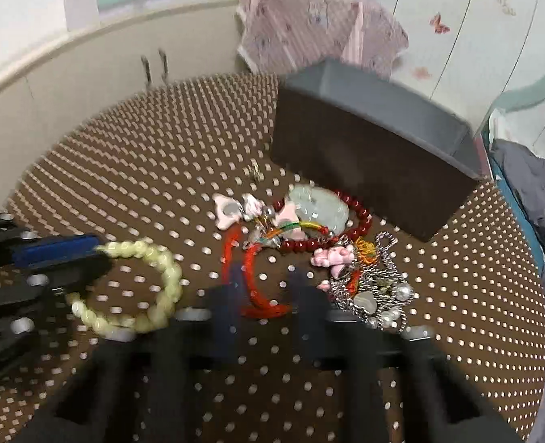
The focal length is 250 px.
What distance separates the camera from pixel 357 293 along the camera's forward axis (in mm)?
134

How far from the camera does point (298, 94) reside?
0.137 metres

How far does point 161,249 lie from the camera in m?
0.140

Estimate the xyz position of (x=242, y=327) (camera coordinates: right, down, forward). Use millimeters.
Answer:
(-15, 55, 121)

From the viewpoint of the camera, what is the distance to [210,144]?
0.199 meters

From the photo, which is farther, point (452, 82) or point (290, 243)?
point (452, 82)

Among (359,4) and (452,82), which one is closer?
(359,4)

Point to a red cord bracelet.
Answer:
(251, 283)

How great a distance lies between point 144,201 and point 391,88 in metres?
0.218

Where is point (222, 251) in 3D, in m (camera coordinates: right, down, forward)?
(-0.030, 0.018, 0.144)

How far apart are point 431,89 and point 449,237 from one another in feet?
4.902

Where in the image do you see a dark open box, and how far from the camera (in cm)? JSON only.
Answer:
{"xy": [372, 154], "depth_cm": 13.9}

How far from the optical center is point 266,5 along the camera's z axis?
691 millimetres

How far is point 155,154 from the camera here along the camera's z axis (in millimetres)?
186

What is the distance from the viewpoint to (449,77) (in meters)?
1.001

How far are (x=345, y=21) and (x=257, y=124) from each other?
73.6cm

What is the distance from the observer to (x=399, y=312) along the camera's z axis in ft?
0.425

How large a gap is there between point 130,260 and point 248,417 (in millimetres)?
110

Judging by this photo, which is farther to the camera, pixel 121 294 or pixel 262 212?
pixel 262 212
